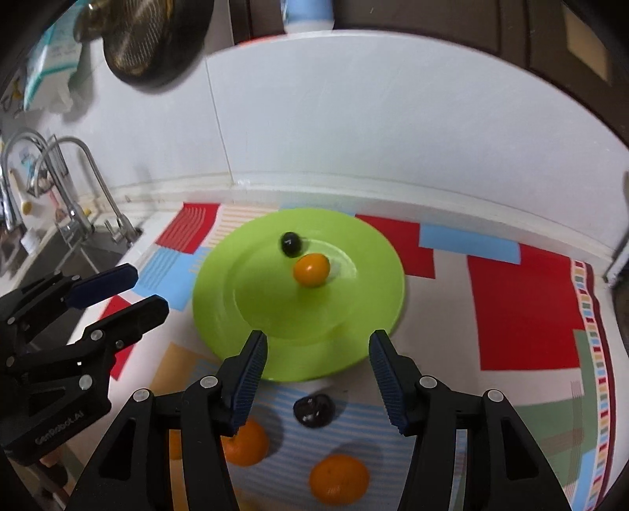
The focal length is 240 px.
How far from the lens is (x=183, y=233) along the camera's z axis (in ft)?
1.069

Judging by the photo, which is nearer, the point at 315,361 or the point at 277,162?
the point at 315,361

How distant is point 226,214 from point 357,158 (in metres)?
0.203

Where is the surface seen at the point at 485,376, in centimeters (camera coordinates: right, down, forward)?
(15.5, 9.9, 16.9)

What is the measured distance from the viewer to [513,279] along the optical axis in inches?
9.16

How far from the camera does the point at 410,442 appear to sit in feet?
0.472

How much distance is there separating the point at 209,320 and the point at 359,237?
0.185 m

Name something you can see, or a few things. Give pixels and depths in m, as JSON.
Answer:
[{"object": "dark fruit", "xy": [313, 410], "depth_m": 0.149}, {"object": "mat", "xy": [523, 307], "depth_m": 0.207}, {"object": "small orange fruit", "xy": [311, 269], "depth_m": 0.230}]

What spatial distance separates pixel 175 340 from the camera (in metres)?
0.214

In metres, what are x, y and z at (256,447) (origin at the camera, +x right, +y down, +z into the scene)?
(-0.042, 0.121, 0.129)

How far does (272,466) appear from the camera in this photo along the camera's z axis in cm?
13.8

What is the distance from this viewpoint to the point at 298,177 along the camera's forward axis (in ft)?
1.008

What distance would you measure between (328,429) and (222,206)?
0.330 metres

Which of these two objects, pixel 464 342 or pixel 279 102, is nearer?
pixel 464 342

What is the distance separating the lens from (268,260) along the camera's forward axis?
0.276 metres

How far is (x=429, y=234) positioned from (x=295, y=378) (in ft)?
0.755

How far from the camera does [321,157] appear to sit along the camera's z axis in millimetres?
279

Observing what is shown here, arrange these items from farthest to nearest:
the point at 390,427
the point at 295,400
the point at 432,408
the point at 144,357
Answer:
the point at 144,357, the point at 295,400, the point at 390,427, the point at 432,408
